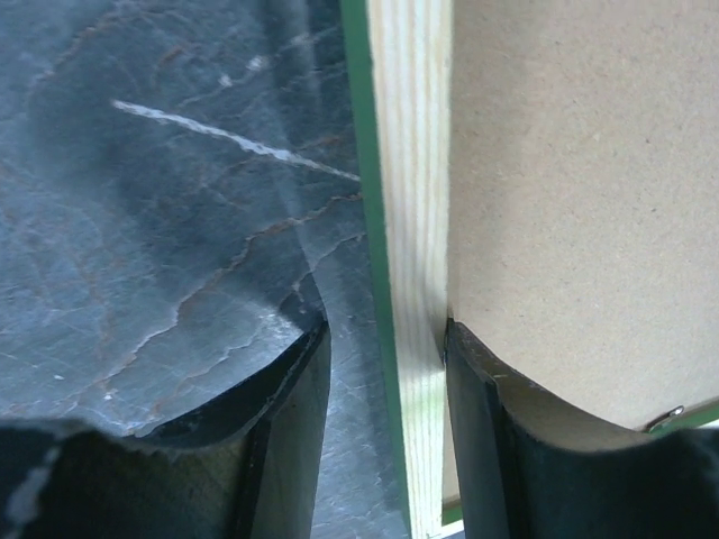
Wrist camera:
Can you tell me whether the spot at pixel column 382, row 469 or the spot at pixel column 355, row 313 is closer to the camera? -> the spot at pixel column 355, row 313
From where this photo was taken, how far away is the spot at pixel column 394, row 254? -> 0.133 m
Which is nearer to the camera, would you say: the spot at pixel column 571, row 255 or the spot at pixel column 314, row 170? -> the spot at pixel column 314, row 170
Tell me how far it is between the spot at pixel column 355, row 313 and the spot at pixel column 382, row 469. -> 0.102 m
